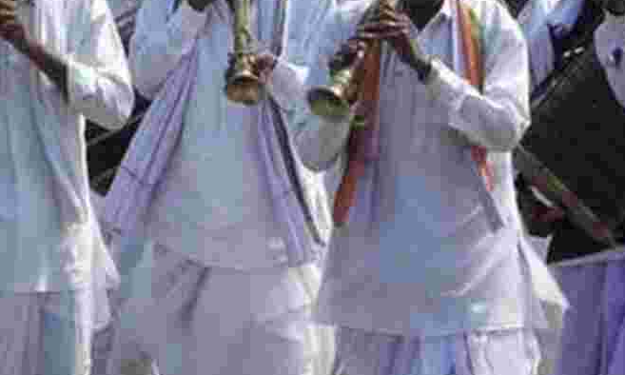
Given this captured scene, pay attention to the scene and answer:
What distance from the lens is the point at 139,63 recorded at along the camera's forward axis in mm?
12484

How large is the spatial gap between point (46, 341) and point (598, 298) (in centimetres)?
199

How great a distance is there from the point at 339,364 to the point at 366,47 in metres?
3.51

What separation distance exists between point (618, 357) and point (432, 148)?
1.96 m

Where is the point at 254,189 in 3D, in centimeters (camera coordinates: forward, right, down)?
(1244, -17, 1)

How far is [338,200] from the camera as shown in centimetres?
1125

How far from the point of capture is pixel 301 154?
11149 mm

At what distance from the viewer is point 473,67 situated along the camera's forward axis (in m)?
11.2

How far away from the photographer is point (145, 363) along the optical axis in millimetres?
14321

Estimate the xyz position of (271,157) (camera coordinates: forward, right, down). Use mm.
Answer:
(12460, -119, -87)

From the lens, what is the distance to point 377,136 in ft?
36.7

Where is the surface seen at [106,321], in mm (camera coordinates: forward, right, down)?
(12162, -587, 380)

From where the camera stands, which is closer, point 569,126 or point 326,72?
point 326,72

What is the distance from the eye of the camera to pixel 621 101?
1097 cm

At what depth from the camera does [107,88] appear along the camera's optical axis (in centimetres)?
1179

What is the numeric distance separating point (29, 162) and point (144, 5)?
1105mm

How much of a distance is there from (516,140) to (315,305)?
82 cm

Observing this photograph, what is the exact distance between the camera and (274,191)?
12430 millimetres

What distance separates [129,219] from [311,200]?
540 millimetres

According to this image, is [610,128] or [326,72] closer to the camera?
[326,72]
